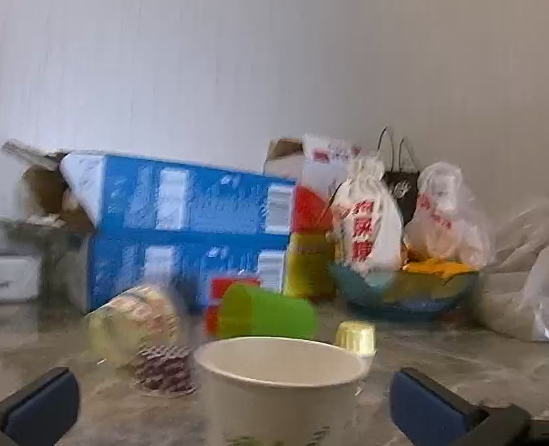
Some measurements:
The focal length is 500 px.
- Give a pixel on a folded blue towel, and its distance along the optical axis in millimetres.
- I can't spot any folded blue towel.
- Of the paper cup and the surface at (297,220), which one is farther from the camera? Reply in plain English.
- Ranking the surface at (297,220) and the paper cup by depth, the farther comes out as the surface at (297,220).
